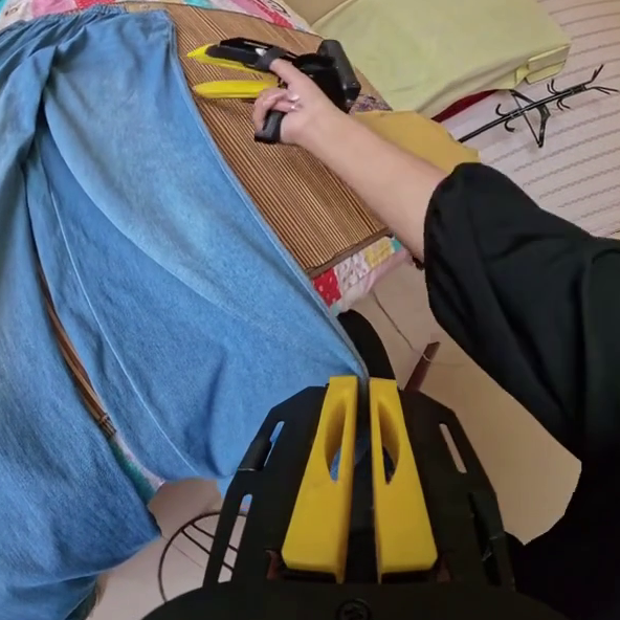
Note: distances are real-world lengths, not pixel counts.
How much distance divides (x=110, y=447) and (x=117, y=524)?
0.071 m

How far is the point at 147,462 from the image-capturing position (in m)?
0.244

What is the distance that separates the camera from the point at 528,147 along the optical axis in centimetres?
162.1

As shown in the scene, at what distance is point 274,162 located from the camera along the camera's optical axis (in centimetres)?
55.5

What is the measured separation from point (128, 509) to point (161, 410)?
10.1cm

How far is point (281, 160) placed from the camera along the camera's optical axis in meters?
0.569

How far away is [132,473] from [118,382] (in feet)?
0.285

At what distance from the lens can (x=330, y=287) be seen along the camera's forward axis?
1.692 feet

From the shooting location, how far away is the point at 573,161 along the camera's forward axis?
1465 millimetres

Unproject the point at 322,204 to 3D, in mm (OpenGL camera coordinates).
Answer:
(19, 213, -594)

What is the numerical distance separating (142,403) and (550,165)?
2.540 meters

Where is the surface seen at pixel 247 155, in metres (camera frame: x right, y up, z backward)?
(-0.119, 0.282, -0.515)

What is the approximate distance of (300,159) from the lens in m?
0.608

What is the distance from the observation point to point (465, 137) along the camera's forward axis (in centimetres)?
176.0

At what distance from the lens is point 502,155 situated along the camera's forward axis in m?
1.757

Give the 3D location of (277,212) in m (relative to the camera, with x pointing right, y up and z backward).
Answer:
(-0.059, 0.167, -0.504)
